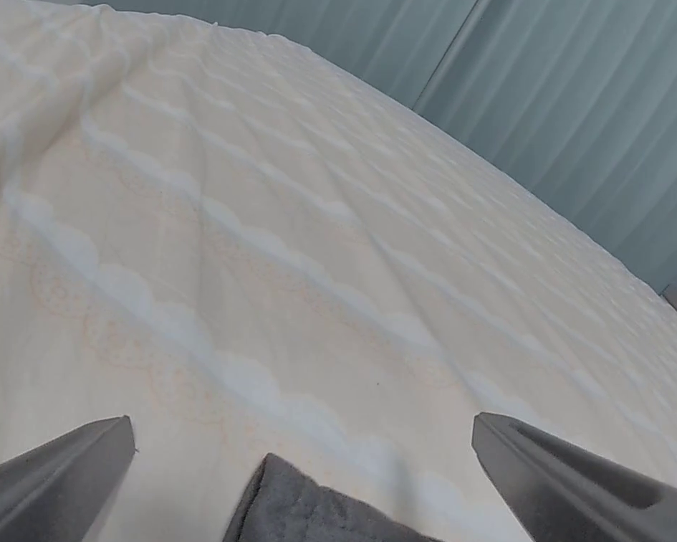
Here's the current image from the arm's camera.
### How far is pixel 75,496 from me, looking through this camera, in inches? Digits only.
2.3

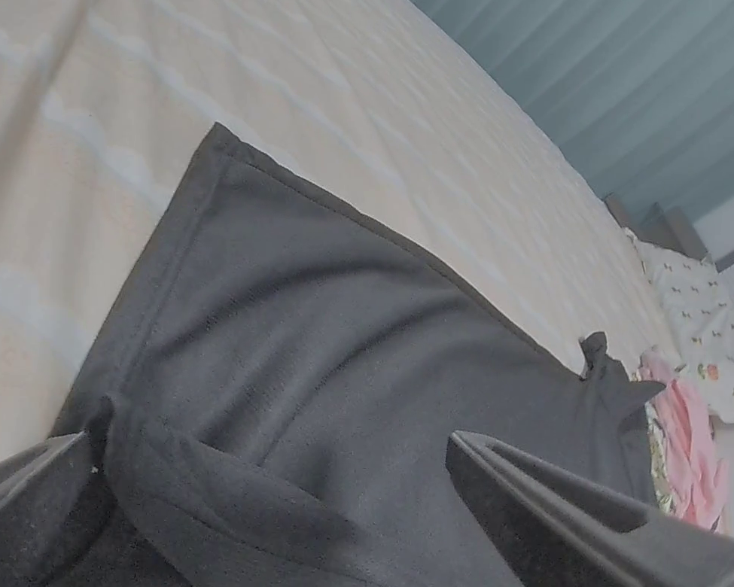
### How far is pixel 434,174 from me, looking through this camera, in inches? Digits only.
14.2

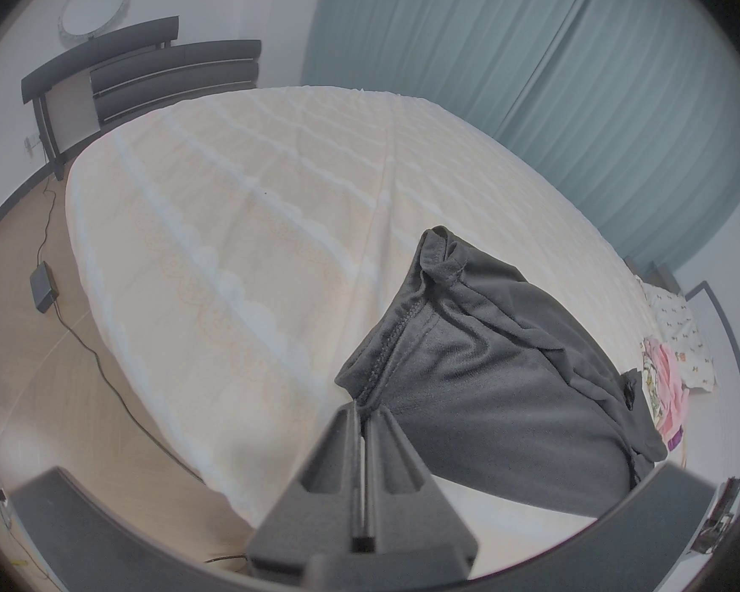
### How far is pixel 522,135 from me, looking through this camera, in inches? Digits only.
39.1

